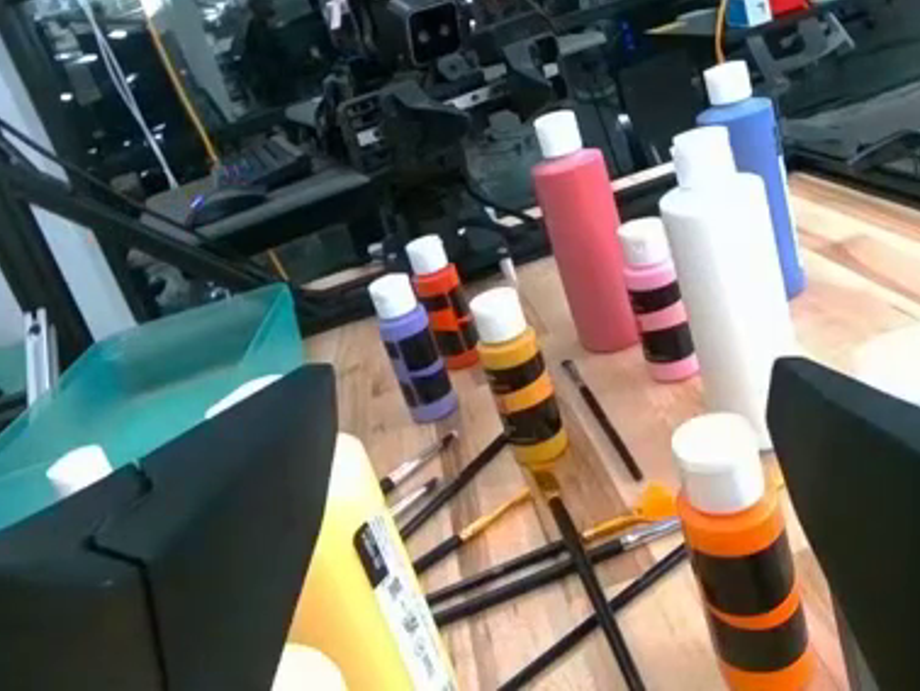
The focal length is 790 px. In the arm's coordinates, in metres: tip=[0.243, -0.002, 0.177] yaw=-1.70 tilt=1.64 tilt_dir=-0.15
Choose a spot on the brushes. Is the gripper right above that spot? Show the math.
Brushes: at (548, 543)
Spot straight below the gripper: below the image
Error right in the image ~ -0.044 m
Error up in the image ~ 0.224 m
Image right, in the arm's axes = (cos(yaw), sin(yaw)) = (cos(-1.70), sin(-1.70)) = (-0.129, -0.992)
Image up, in the arm's axes = (-sin(yaw), cos(yaw)) = (0.992, -0.129)
Move = error right * image right + error up * image up = -0.044 * (-0.129, -0.992) + 0.224 * (0.992, -0.129) = (0.228, 0.015) m
Target = tip + move = (0.243, -0.002) + (0.228, 0.015) = (0.471, 0.013) m
Distance to move = sqrt(0.228**2 + 0.015**2) = 0.228 m
Lined up (within 0.02 m)? 0.228 >= 0.02, so no
